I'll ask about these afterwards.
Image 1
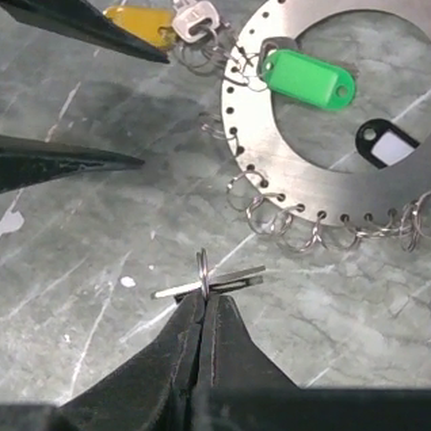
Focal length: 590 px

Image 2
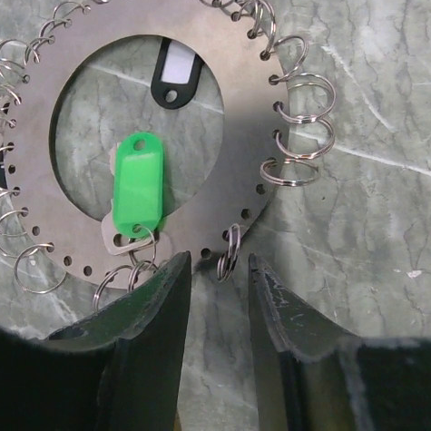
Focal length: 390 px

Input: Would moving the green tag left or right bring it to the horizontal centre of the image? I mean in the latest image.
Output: right
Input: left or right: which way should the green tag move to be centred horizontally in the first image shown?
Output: left
